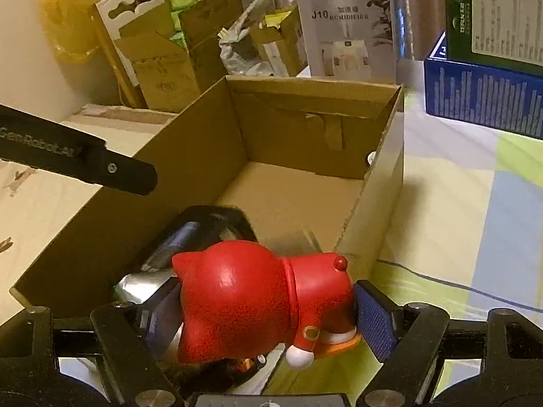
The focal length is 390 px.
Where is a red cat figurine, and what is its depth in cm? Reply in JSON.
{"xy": [250, 303], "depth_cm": 11.3}
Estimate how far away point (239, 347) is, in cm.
11.5
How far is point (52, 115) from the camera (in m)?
1.468
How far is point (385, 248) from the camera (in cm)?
37.6
